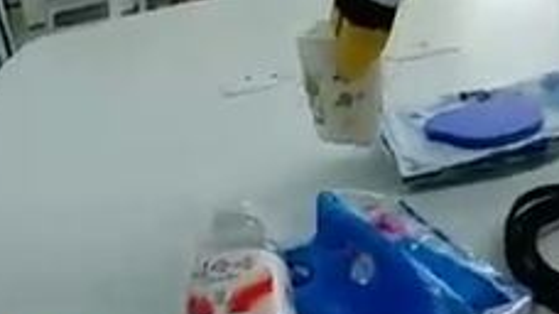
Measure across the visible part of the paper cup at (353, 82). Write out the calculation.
Physical span: about 5.4 cm
Endpoints: (305, 82), (381, 82)
Apparent span = 381 - 305 = 76 px
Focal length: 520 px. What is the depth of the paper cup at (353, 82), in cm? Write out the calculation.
Depth = focal length * physical span / apparent span = 520 * 5.4 / 76 = 36.9 cm
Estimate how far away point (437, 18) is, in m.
0.769
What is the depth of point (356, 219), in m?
0.295
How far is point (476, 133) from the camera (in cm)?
41.2
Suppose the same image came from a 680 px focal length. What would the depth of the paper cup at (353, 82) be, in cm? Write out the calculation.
Depth = focal length * physical span / apparent span = 680 * 5.4 / 76 = 48.3 cm
